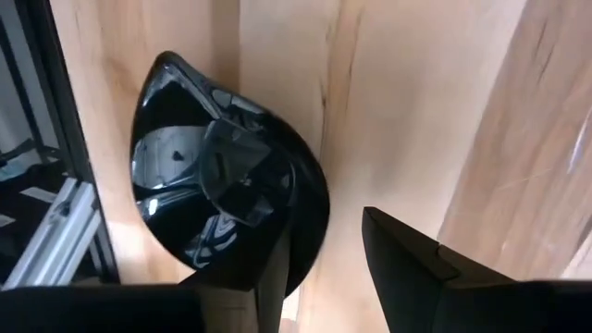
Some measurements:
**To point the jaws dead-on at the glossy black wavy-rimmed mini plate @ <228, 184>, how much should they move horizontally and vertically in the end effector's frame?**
Adjust 3.5 centimetres to the left and 1.5 centimetres up.

